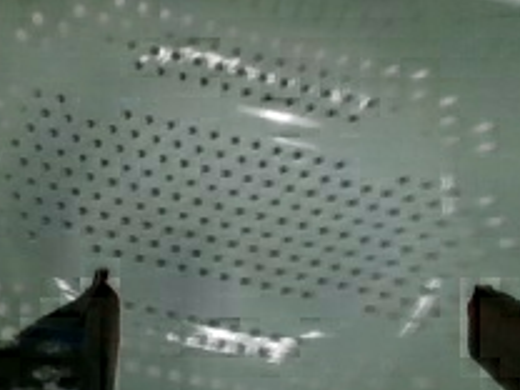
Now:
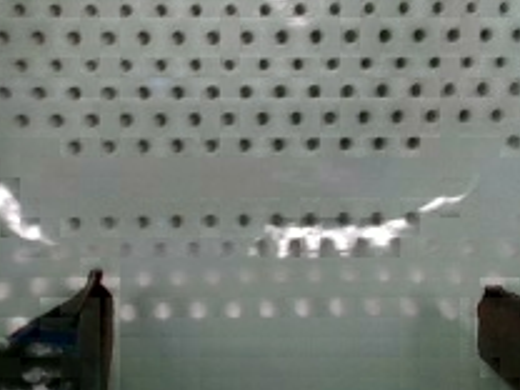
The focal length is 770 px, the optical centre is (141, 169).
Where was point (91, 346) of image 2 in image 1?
on the gripper
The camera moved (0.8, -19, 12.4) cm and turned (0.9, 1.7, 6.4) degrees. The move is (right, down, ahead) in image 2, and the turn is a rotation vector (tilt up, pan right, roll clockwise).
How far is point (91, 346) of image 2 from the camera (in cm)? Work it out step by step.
Same point in image 1: it moves with the camera, so can't triangulate
Depth ≈ 13.1 cm
